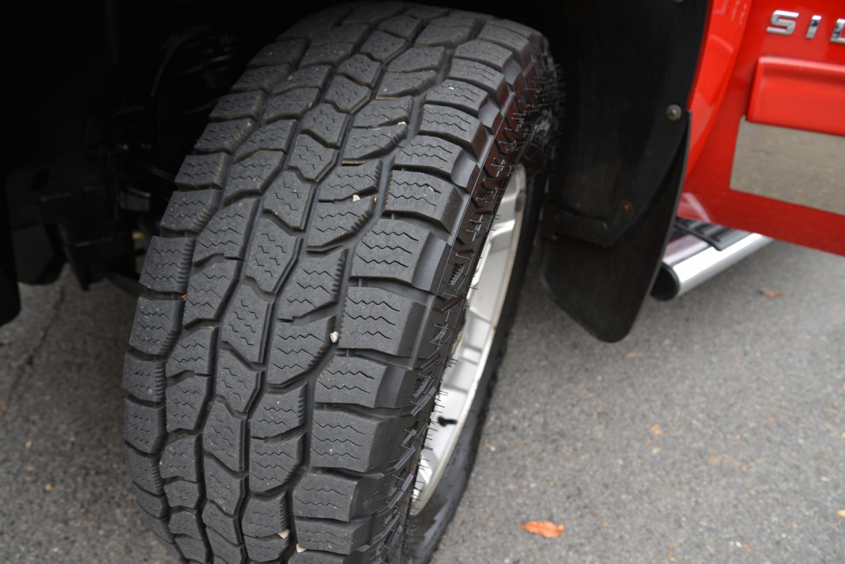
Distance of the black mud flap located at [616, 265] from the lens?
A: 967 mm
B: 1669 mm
A
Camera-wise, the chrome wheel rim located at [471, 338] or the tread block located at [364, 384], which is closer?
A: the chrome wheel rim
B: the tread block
B
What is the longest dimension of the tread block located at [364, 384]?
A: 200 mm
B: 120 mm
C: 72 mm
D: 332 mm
C
